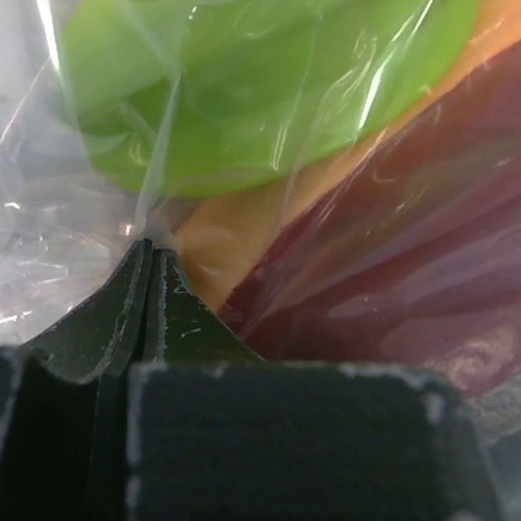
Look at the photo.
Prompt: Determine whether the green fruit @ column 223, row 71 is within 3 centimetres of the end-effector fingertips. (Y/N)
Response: N

